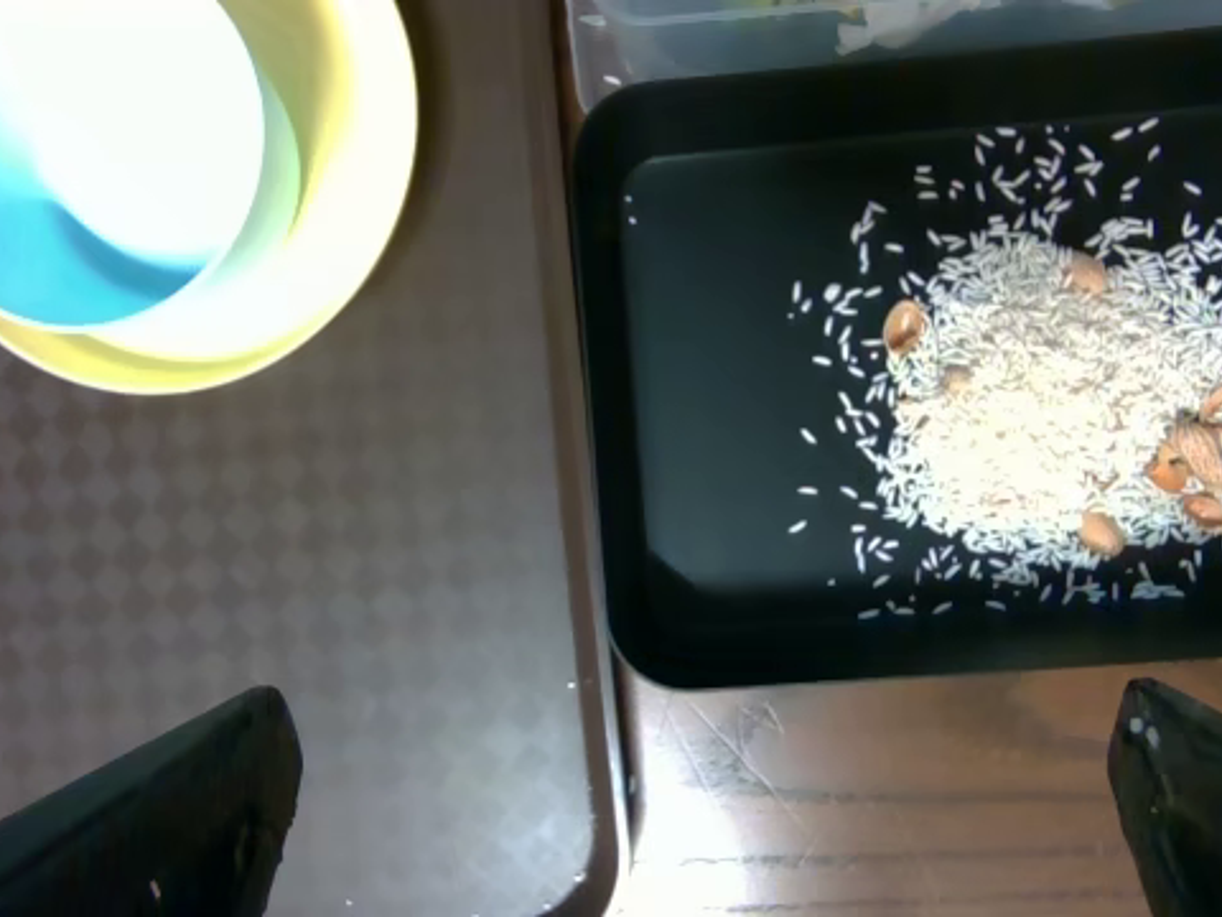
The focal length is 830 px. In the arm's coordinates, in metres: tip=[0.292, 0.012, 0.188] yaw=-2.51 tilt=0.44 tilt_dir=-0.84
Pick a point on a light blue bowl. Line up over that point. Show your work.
Light blue bowl: pixel (75, 161)
Going straight down, the gripper lands at: (716, 560)
Error right in the picture ≈ -0.232 m
Error up in the picture ≈ 0.142 m
Picture right, in the arm's axes = (cos(yaw), sin(yaw)) = (cos(-2.51), sin(-2.51)) = (-0.807, -0.590)
Picture up, in the arm's axes = (-sin(yaw), cos(yaw)) = (0.590, -0.807)
Move = error right * picture right + error up * picture up = -0.232 * (-0.807, -0.590) + 0.142 * (0.590, -0.807) = (0.271, 0.022) m
Target = tip + move = (0.292, 0.012) + (0.271, 0.022) = (0.563, 0.034) m
Distance to move = sqrt(0.271^2 + 0.022^2) = 0.272 m
Lined up before moving (within 0.02 m)? 0.272 >= 0.02, so no
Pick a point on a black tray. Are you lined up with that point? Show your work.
Black tray: pixel (737, 164)
Going straight down, the gripper lands at: (716, 560)
Error right in the picture ≈ 0.006 m
Error up in the picture ≈ 0.139 m
Picture right, in the arm's axes = (cos(yaw), sin(yaw)) = (cos(-2.51), sin(-2.51)) = (-0.807, -0.590)
Picture up, in the arm's axes = (-sin(yaw), cos(yaw)) = (0.590, -0.807)
Move = error right * picture right + error up * picture up = 0.006 * (-0.807, -0.590) + 0.139 * (0.590, -0.807) = (0.077, -0.116) m
Target = tip + move = (0.292, 0.012) + (0.077, -0.116) = (0.369, -0.104) m
Distance to move = sqrt(0.077^2 + (-0.116)^2) = 0.139 m
Lined up (within 0.02 m)? 0.139 >= 0.02, so no
